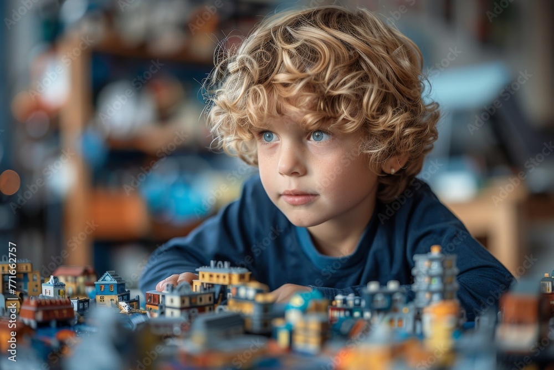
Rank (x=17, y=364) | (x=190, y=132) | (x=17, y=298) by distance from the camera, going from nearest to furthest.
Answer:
(x=17, y=364)
(x=17, y=298)
(x=190, y=132)

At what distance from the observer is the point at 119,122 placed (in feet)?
8.08

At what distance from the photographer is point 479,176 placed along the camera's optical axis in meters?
2.44

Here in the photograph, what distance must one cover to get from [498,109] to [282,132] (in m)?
1.87

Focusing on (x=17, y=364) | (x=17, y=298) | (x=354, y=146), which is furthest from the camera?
(x=354, y=146)

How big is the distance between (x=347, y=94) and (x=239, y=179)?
178 cm

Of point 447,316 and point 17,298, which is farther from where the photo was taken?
point 17,298

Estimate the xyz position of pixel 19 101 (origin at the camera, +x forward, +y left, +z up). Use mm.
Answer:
(2953, 1323, 426)

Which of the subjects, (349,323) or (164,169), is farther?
(164,169)

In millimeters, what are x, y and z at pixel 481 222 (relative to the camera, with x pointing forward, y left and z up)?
(2303, -819, -151)

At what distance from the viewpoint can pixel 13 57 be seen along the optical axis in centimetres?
318

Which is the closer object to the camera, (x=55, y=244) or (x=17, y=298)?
(x=17, y=298)

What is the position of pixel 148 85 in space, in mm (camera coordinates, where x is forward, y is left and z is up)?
(2516, 563, 433)

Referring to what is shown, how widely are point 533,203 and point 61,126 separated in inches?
82.2

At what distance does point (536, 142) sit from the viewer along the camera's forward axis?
259cm

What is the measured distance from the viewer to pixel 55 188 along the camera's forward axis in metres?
2.62

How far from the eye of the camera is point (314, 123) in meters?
0.86

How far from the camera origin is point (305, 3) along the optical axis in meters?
2.99

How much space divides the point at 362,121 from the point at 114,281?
448mm

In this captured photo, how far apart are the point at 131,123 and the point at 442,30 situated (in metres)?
1.78

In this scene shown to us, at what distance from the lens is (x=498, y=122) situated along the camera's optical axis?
2479mm

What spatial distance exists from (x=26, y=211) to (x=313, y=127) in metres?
2.18

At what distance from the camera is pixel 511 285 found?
853 millimetres
